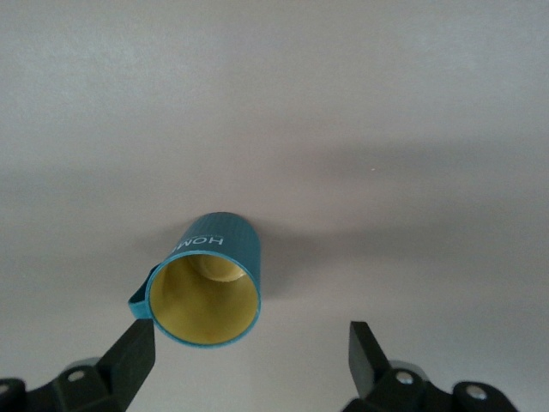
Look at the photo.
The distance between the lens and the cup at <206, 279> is 33.5 cm.
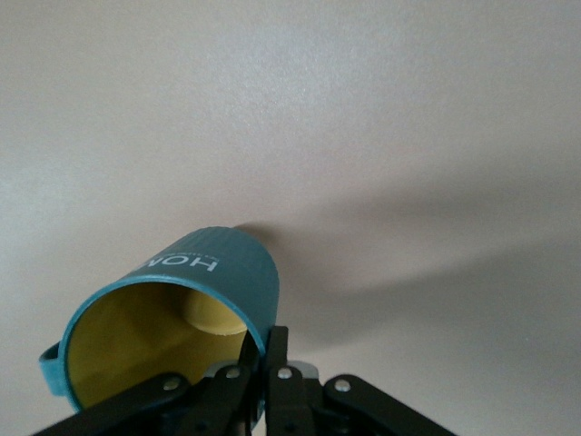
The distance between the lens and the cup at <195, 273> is 14.2 cm.
